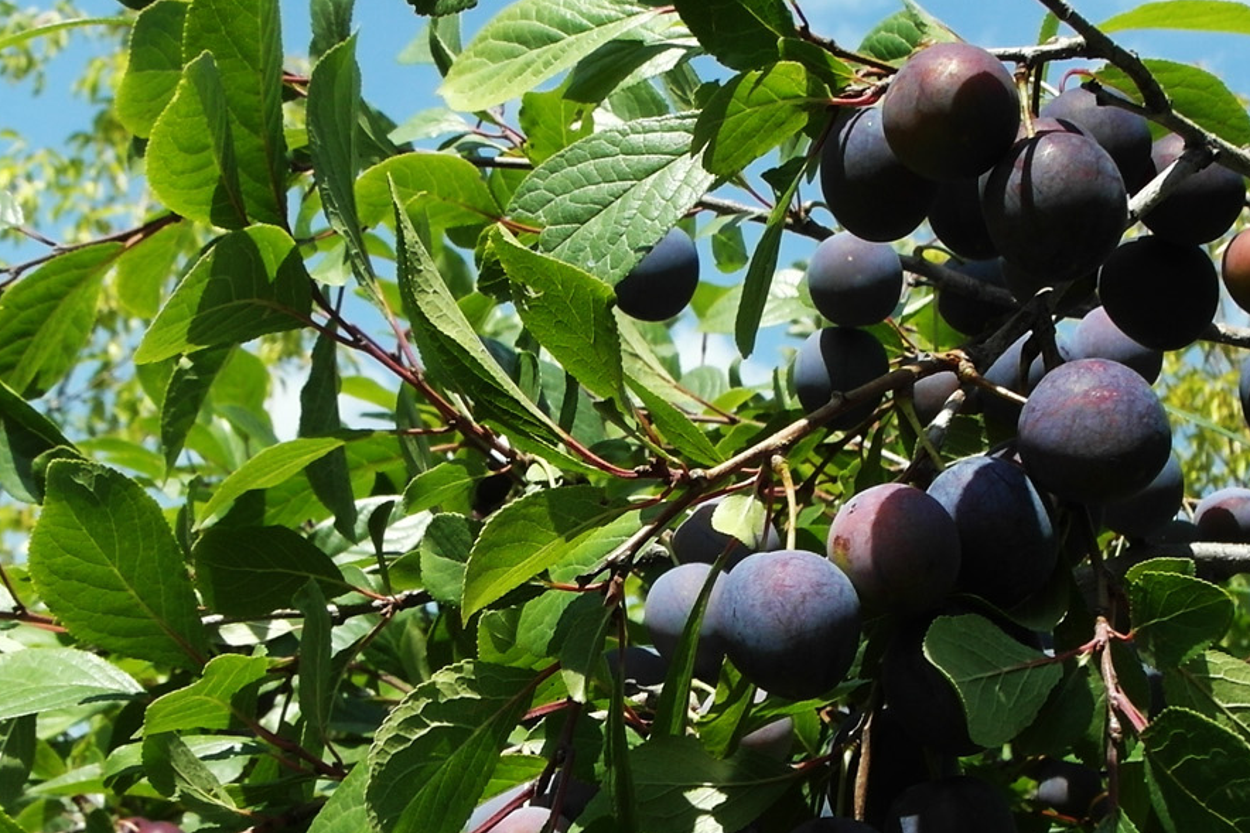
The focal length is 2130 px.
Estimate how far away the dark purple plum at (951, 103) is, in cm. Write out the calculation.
Endpoints: (881, 112), (1021, 112)
True size ≈ 2.6 cm
Size in the image = 1021 - 881 = 140 px
Distance from the camera = focal length * true size / size in the image = 2130 * 2.6 / 140 = 39.6 cm
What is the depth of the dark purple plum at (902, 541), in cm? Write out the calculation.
Endpoints: (827, 550), (960, 549)
True size ≈ 2.5 cm
Size in the image = sqrt((960 - 827)^2 + (550 - 549)^2) = 133 px
Distance from the camera = focal length * true size / size in the image = 2130 * 2.5 / 133 = 40.0 cm
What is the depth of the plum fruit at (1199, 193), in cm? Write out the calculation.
Endpoints: (1180, 137), (1180, 244)
True size ≈ 2.2 cm
Size in the image = 244 - 137 = 107 px
Distance from the camera = focal length * true size / size in the image = 2130 * 2.2 / 107 = 43.8 cm
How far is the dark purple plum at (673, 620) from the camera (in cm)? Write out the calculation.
Endpoints: (697, 562), (697, 677)
True size ≈ 2.5 cm
Size in the image = 677 - 562 = 115 px
Distance from the camera = focal length * true size / size in the image = 2130 * 2.5 / 115 = 46.3 cm
